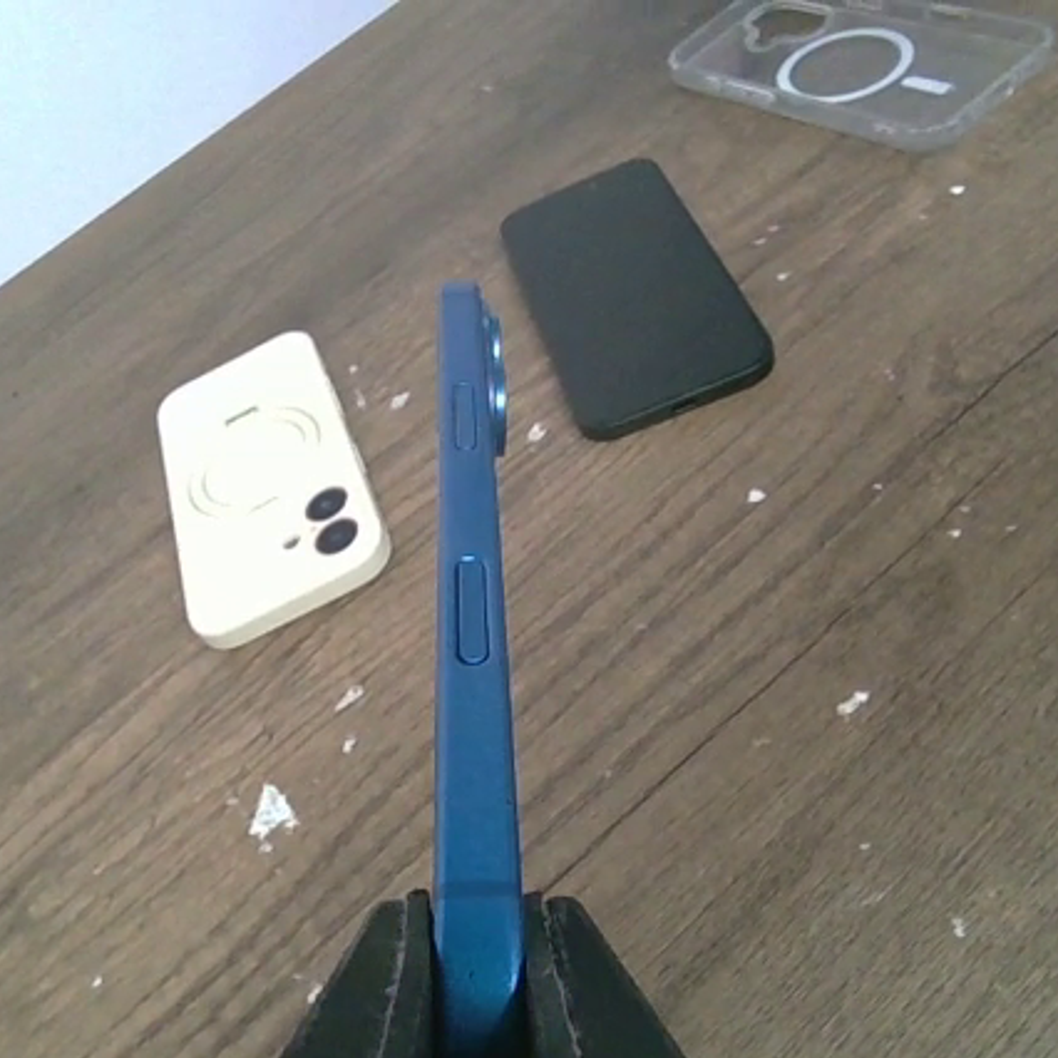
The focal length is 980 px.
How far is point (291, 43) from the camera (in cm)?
61.3
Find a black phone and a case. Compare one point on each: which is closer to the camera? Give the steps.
Black phone: pixel (649, 329), depth ≈ 35.1 cm
Case: pixel (897, 73), depth ≈ 40.3 cm
Depths: 35.1 < 40.3
Closer: black phone
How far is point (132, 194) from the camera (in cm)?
59.4
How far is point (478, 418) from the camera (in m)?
0.132
